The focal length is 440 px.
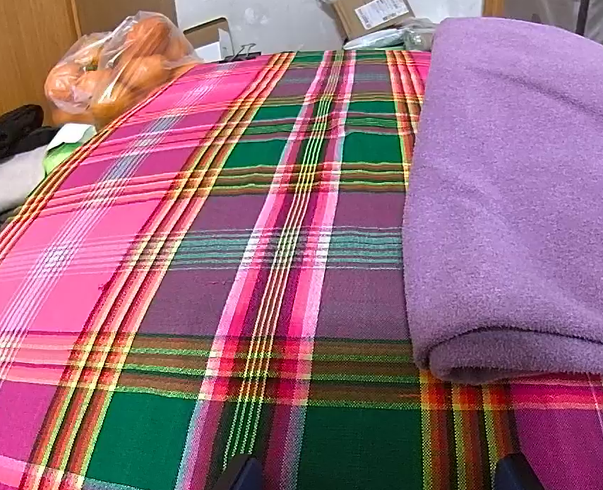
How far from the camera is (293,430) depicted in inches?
5.06

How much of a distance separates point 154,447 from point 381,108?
0.293m

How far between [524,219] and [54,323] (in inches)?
8.10

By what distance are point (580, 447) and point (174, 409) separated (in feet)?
0.454

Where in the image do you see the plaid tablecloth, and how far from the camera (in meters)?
(246, 317), 0.171 meters

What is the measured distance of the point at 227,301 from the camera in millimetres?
180

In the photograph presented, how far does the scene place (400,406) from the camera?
0.425 feet

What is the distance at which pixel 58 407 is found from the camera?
0.149 metres

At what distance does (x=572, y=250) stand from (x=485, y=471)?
74 millimetres

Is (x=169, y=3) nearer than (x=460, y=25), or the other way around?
(x=460, y=25)

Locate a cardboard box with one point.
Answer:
(372, 8)

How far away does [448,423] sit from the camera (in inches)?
4.79

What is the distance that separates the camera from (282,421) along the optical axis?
0.432ft

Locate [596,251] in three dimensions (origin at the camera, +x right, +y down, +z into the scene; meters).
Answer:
(0.091, -0.002, 0.115)

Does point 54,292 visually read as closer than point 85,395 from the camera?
No

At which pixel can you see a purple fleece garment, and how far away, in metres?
(592, 202), 0.125 metres

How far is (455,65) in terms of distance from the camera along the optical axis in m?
0.187

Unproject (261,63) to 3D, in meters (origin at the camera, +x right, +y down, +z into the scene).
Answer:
(-0.058, -0.234, 0.524)

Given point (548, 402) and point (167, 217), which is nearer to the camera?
point (548, 402)

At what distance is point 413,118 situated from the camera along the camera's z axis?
314 millimetres
